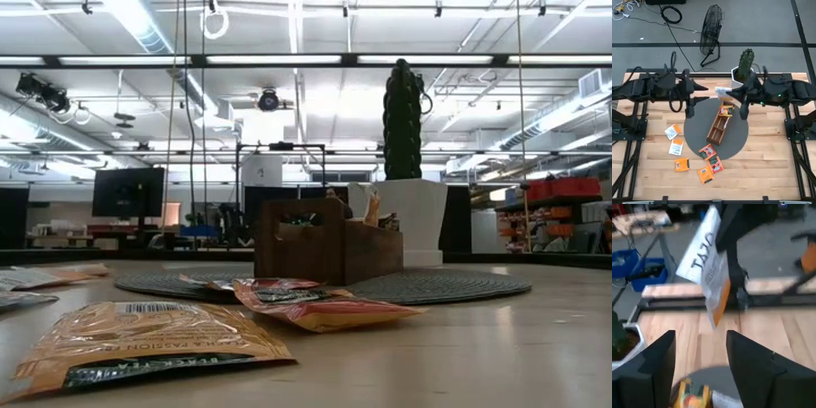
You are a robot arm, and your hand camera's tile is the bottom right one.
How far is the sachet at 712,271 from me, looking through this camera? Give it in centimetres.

Estimated at 14.8 cm.

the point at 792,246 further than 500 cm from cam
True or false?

false

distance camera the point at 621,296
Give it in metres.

Its depth is about 2.253 m.

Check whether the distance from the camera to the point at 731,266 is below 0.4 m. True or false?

false

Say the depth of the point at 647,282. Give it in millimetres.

Around 2214 mm.

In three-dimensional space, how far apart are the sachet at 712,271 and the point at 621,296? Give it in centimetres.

They're about 242.7 cm apart.

